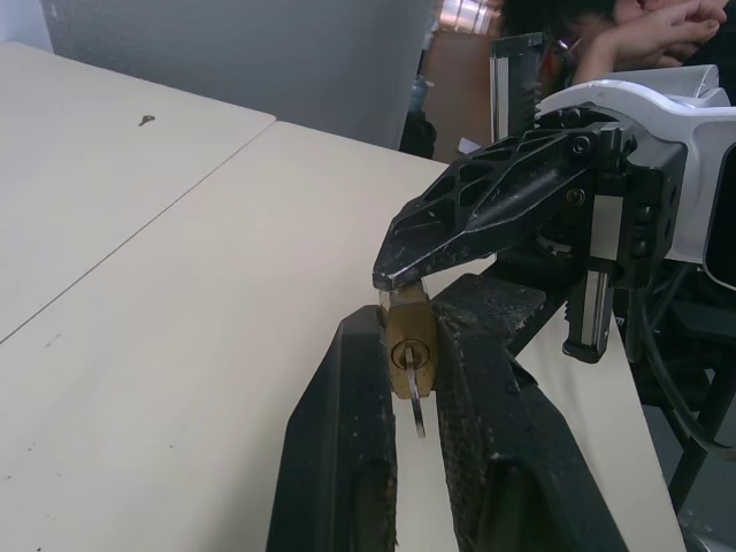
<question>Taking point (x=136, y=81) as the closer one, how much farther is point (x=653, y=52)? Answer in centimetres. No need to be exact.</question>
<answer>9 centimeters</answer>
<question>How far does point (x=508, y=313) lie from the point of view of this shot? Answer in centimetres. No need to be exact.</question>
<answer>12 centimeters</answer>
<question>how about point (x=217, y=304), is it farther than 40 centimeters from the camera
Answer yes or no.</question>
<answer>No</answer>
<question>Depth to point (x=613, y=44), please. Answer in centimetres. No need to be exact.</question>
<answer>68 centimeters</answer>
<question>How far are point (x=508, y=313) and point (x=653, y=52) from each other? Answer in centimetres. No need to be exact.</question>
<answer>77 centimeters</answer>
